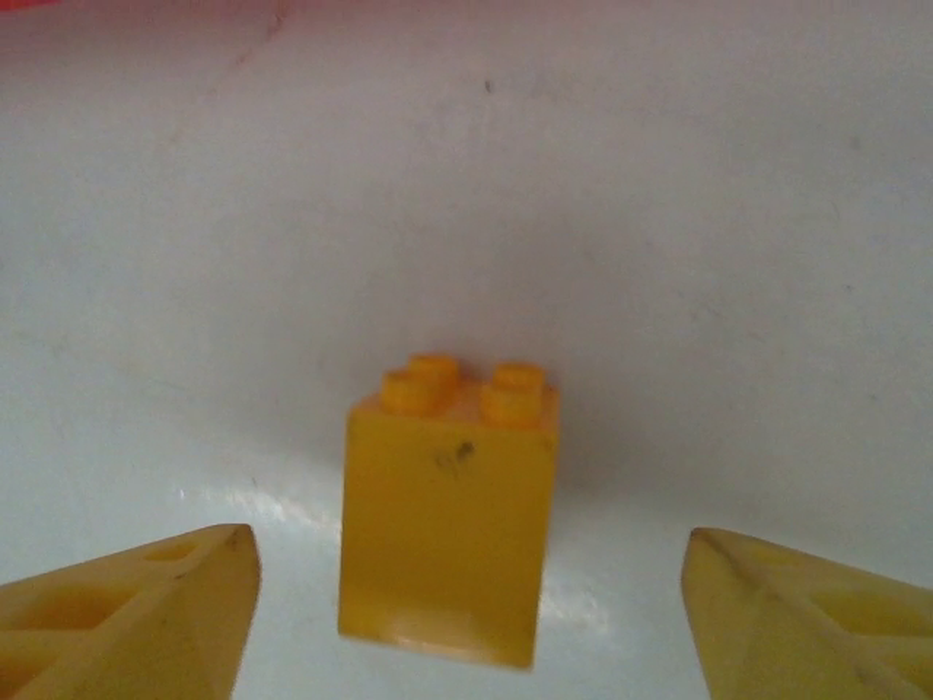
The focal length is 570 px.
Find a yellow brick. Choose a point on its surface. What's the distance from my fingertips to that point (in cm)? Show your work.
Where the fingertips would meet: at (471, 554), depth ≈ 9.4 cm
Yellow brick: at (452, 455), depth ≈ 8.5 cm
Ahead = object depth - fingertip depth = 8.5 - 9.4 = -0.9 cm
Right of the fingertips ≈ -0.3 cm
Down from the fingertips ≈ -1.8 cm
Total distance = √(ahead² + right² + down²) = √((-0.9)² + (-0.3)² + (-1.8)²) = 2.0 cm
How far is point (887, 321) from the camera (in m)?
0.100
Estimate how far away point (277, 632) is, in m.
0.131
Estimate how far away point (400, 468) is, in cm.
8.7
